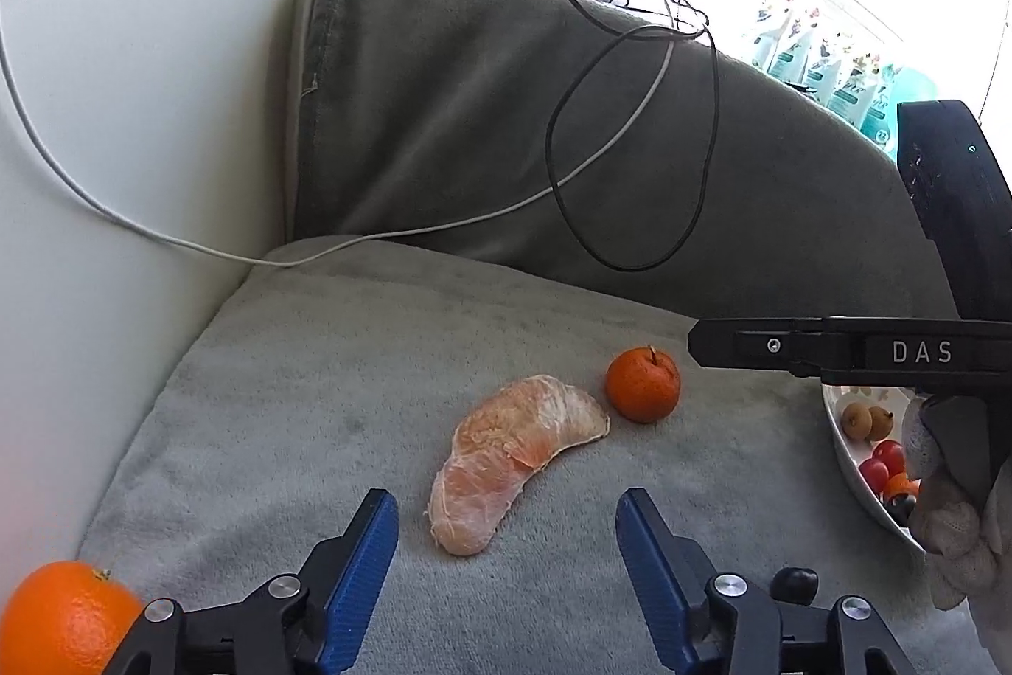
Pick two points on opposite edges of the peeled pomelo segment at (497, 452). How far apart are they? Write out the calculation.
Actual size ≈ 3.6 cm
Opposite edges: (465, 417), (525, 481)
Size in the image = √((525 - 465)² + (481 - 417)²) = 88 px
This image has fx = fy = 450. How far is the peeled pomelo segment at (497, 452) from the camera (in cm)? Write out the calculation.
Depth = focal length × actual size / size in the image = 450 × 3.6 / 88 = 18.4 cm
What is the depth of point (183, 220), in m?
0.17
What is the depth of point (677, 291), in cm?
33.5
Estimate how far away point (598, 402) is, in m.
0.24
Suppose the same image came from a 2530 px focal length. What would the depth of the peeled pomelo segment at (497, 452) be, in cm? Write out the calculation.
Depth = focal length × actual size / size in the image = 2530 × 3.6 / 88 = 103.5 cm
